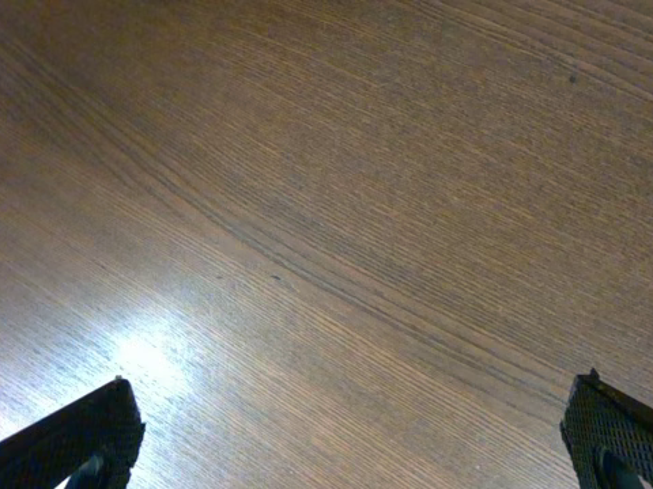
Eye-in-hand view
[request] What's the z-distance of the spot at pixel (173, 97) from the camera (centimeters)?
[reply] 29.5 centimeters
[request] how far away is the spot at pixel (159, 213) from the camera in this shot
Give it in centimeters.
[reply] 30.0 centimeters
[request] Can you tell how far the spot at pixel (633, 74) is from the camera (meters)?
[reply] 0.205 meters
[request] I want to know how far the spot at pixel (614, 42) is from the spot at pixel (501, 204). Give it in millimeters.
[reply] 95 millimeters
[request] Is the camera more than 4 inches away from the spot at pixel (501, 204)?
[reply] yes
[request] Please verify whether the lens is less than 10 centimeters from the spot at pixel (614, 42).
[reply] no
